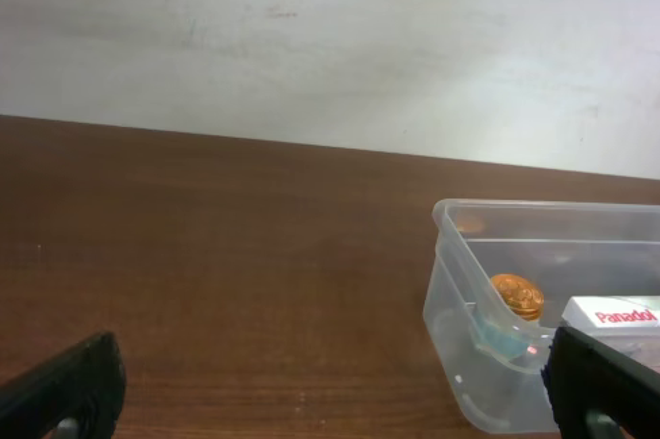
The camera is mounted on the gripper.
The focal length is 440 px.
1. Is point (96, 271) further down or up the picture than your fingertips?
Up
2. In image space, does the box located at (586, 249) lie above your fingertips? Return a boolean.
True
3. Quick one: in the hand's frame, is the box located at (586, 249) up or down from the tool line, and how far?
12.8 cm down
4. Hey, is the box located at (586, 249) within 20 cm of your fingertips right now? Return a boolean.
False
